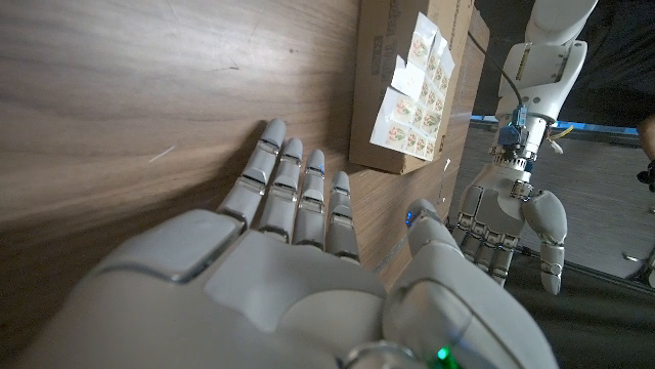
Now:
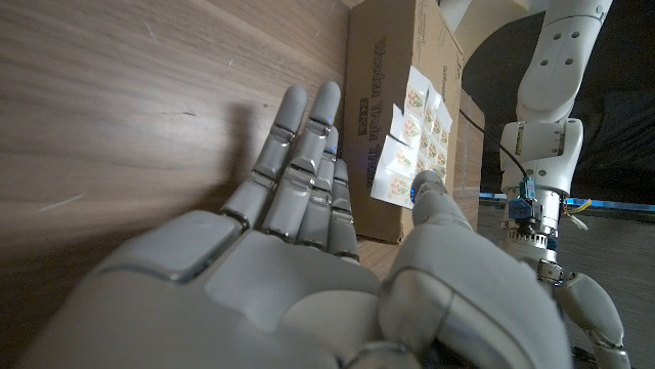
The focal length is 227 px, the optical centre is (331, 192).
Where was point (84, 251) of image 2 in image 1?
[180, 190]
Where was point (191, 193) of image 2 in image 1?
[242, 140]
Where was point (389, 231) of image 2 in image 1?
[392, 163]
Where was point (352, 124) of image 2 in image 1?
[365, 63]
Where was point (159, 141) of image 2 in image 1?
[215, 97]
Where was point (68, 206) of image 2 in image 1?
[165, 158]
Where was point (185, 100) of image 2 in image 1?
[229, 55]
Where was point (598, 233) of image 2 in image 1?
[570, 154]
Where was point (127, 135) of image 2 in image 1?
[192, 94]
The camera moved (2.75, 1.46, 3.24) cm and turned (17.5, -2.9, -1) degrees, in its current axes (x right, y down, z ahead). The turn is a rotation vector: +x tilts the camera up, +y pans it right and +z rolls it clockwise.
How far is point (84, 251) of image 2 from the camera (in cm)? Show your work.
Same point in image 1: (180, 190)
Lens distortion: small
With the camera's turn undone = (180, 190) rotated by (-17.5, 2.9, 1) degrees = (190, 258)
Shift in x = 190 − 84 = 106 px
Pixels from centre = 190 − 331 = -141 px
Depth = (focal length × move right − pixels from centre × move ahead) ÷ shift = (227 × 2.75 − (-141) × 3.24) ÷ 106 = (624.25 − (-456.84)) ÷ 106 = 1081.09 ÷ 106 = 10.2 cm
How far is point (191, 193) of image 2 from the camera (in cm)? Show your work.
Same point in image 1: (242, 140)
Lens distortion: small
With the camera's turn undone = (242, 140) rotated by (-17.5, 2.9, 1) degrees = (257, 209)
Shift in x = 257 − 191 = 66 px
Pixels from centre = 257 − 331 = -74 px
Depth = (focal length × move right − pixels from centre × move ahead) ÷ shift = (227 × 2.75 − (-74) × 3.24) ÷ 66 = (624.25 − (-239.76)) ÷ 66 = 864.01 ÷ 66 = 13.1 cm
